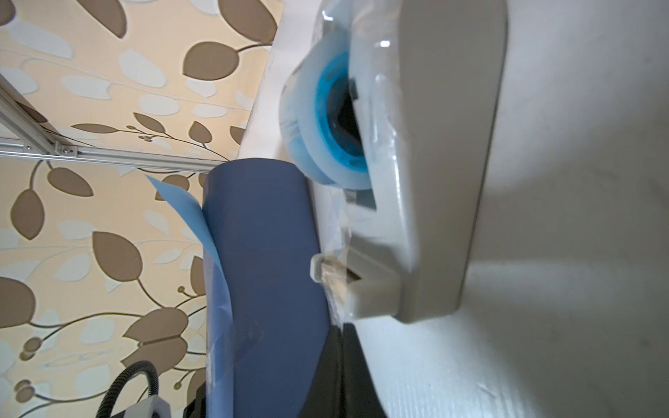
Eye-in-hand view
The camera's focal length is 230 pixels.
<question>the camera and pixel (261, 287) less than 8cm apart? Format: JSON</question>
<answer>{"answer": false}</answer>
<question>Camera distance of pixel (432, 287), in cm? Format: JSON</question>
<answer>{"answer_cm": 8.1}</answer>
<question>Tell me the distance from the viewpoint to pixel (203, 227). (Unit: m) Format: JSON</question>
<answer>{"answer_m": 0.177}</answer>
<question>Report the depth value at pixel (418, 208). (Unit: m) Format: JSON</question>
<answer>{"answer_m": 0.072}</answer>
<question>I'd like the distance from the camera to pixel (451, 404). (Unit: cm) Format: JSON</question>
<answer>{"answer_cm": 9.4}</answer>
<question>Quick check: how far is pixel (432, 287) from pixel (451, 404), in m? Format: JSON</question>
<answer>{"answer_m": 0.052}</answer>
